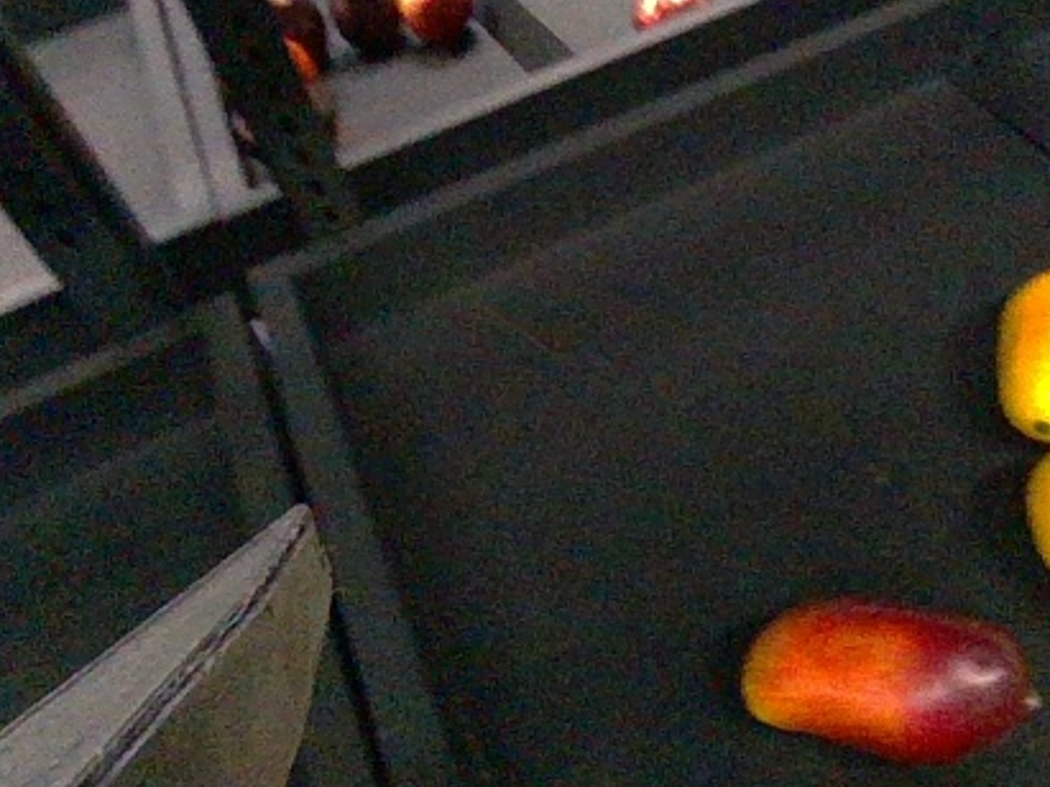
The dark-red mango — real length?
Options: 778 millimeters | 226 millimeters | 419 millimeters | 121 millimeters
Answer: 121 millimeters
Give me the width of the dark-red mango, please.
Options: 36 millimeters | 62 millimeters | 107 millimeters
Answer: 62 millimeters
